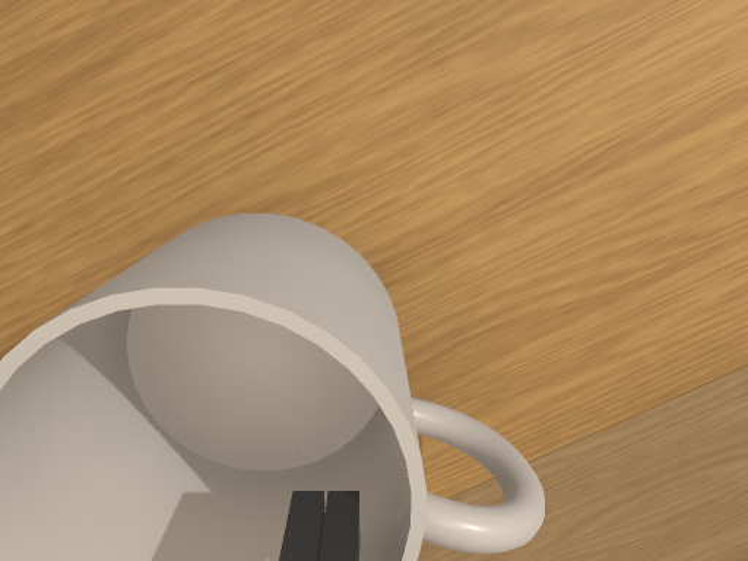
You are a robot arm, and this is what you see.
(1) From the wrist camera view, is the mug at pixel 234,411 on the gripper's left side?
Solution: yes
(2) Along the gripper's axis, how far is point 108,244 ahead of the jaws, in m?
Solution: Roughly 0.064 metres ahead of the tips.
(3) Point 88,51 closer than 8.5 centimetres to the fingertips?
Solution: no
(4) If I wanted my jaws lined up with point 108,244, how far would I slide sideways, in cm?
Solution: Something like 7.0 centimetres left.
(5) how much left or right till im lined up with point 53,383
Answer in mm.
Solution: It comes to 64 millimetres left.
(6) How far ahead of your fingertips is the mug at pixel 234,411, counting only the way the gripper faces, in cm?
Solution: Approximately 6.0 centimetres.
